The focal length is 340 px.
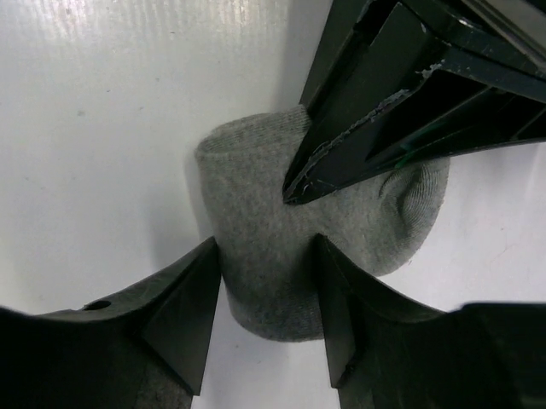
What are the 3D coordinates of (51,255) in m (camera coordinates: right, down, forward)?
(-0.096, 0.022, 0.139)

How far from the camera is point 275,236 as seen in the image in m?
0.131

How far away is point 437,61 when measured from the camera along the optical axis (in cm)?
7.7

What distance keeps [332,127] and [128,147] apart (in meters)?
0.082

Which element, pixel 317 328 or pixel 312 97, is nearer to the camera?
pixel 312 97

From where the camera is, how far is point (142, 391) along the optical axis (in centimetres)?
7.0

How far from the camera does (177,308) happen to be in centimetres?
8.8

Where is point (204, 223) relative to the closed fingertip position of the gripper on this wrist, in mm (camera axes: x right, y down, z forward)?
(-29, -9, 5)

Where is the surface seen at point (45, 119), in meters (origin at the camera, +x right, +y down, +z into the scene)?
(-0.087, -0.031, 0.124)

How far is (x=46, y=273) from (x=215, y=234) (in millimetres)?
76

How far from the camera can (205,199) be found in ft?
0.421

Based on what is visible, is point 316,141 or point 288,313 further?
point 288,313

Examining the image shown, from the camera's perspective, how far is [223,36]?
132 millimetres

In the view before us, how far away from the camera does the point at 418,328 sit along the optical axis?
0.044 m

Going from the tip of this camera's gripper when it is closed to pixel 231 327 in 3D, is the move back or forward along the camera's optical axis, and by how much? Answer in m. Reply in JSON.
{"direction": "forward", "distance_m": 0.027}

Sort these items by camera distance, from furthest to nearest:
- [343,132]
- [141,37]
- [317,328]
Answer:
[317,328]
[141,37]
[343,132]

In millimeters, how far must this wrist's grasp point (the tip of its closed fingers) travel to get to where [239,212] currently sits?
30

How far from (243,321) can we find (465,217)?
0.477ft

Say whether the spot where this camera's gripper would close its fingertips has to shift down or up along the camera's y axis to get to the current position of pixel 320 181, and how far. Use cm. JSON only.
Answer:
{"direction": "up", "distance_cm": 2.6}

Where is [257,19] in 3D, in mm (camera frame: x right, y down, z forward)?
(-9, -74, 134)

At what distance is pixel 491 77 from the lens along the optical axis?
8.5 centimetres

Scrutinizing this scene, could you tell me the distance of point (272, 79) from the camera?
0.143 metres

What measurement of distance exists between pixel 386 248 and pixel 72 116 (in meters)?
0.141

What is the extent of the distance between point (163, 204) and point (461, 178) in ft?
0.528

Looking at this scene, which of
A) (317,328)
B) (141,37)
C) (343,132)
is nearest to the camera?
(343,132)

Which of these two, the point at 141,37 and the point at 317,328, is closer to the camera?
the point at 141,37

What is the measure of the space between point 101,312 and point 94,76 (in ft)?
0.310
